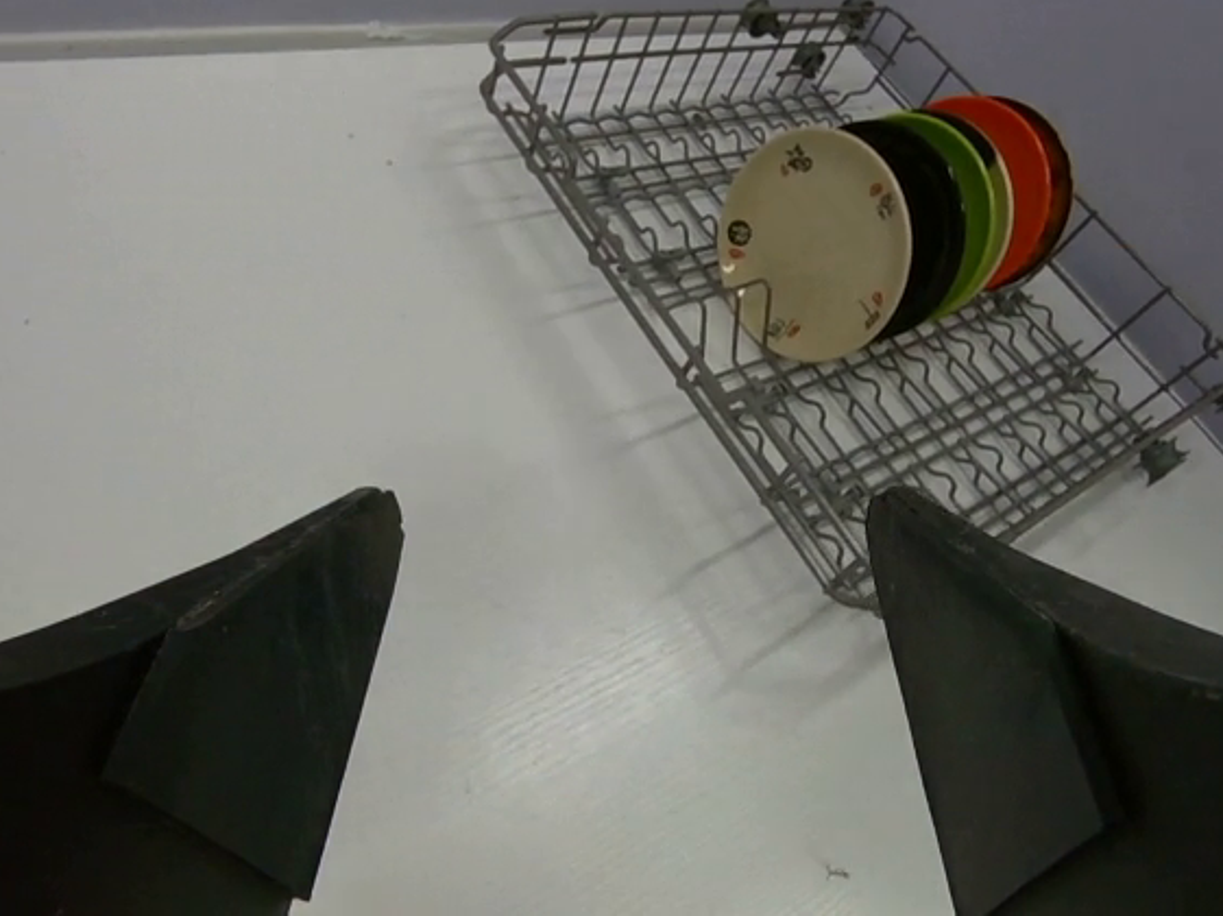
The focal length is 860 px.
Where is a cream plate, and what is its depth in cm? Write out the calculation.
Position in the image: (814, 230)
Edges: (814, 129), (814, 360)
Span in the image = 360 - 129 = 231 px
Actual span ~ 14.7 cm
Depth = focal length * actual span / span in the image = 860 * 14.7 / 231 = 54.7 cm
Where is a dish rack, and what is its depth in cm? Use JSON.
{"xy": [997, 408], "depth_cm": 64.1}
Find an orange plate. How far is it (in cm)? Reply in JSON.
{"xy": [997, 121], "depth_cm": 60.5}
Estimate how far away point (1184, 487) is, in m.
0.675
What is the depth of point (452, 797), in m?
0.372
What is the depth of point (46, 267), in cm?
44.4
